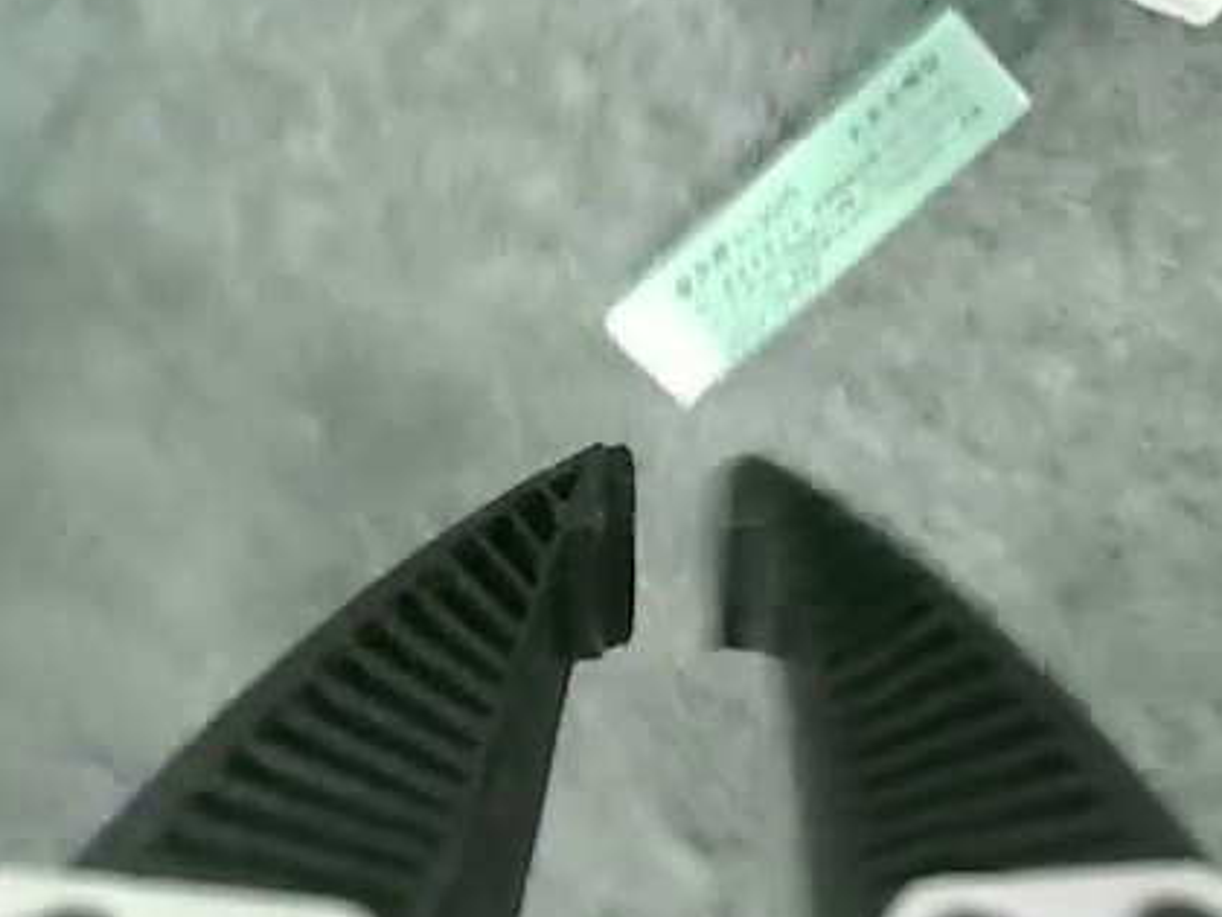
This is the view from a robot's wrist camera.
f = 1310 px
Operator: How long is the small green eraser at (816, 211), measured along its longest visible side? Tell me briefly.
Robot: Probably 2.4 inches.
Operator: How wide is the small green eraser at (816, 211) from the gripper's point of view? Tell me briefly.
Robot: 0.7 inches wide.
